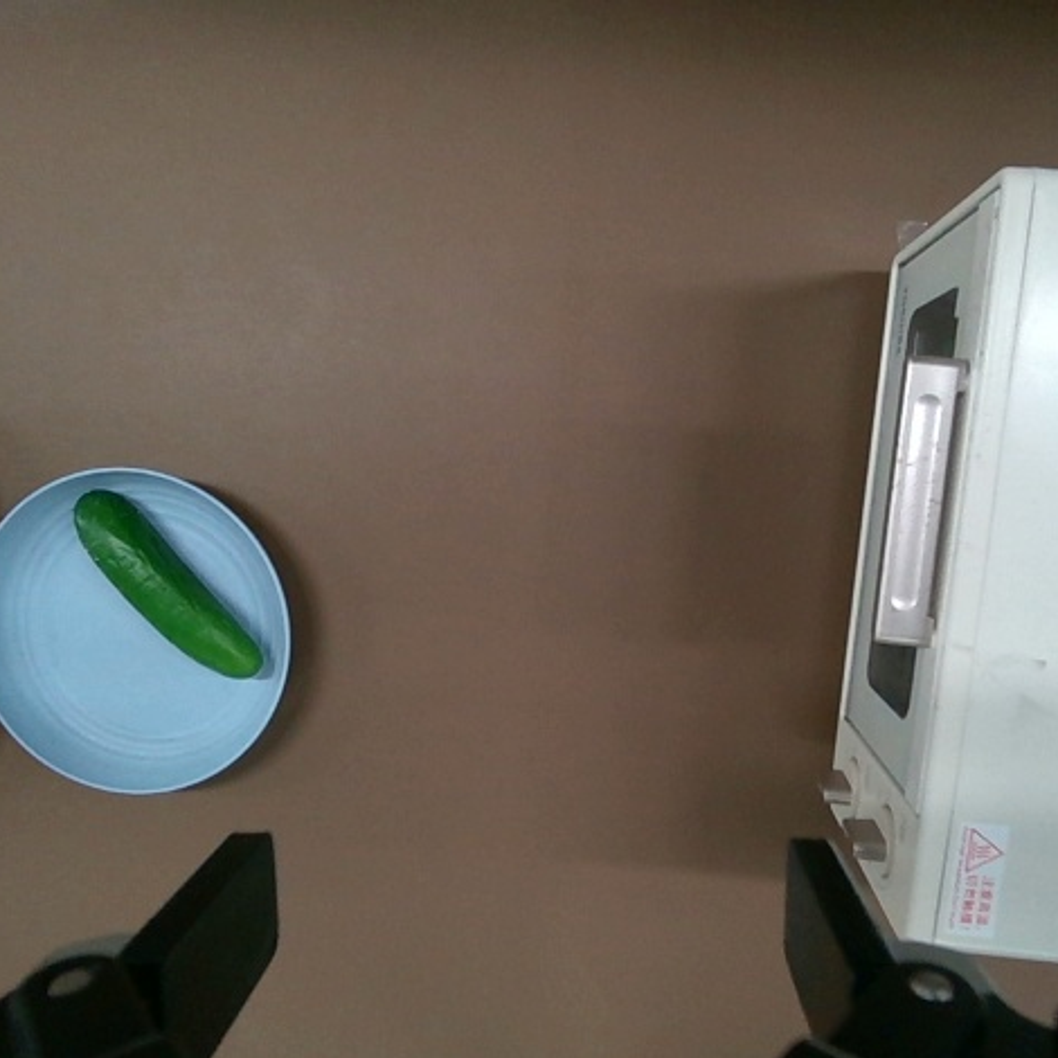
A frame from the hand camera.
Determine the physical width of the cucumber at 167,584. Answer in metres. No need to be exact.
0.04 metres
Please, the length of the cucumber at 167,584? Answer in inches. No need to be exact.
6 inches
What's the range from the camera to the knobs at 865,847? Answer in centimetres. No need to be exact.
45 centimetres
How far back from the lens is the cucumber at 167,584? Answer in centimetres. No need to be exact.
56 centimetres
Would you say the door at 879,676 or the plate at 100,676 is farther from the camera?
the plate
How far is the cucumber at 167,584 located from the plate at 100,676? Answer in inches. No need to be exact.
4 inches
